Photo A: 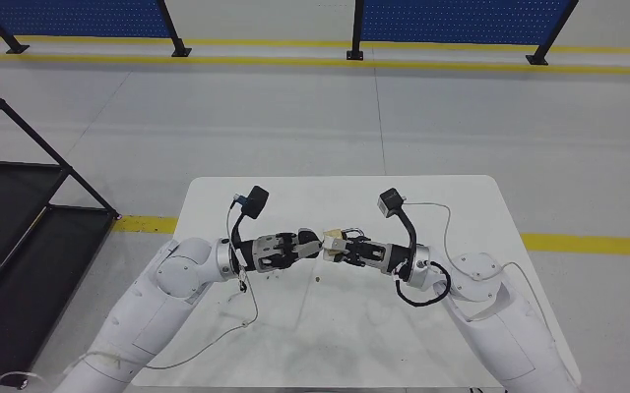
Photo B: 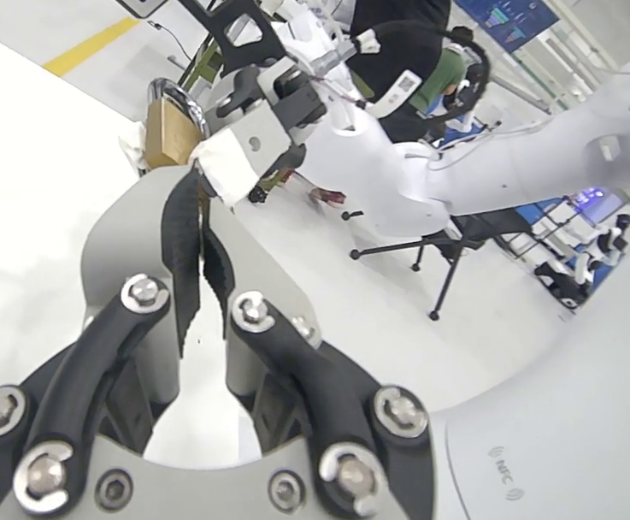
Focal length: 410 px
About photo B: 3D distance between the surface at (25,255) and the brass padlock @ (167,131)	31.7 cm
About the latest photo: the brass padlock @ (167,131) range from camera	12.9 cm
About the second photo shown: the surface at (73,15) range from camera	211.7 cm
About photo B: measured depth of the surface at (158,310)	8.1 cm
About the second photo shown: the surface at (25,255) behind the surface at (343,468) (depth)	27.9 cm
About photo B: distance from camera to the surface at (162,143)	12.5 cm
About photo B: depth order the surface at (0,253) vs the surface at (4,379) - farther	the surface at (0,253)
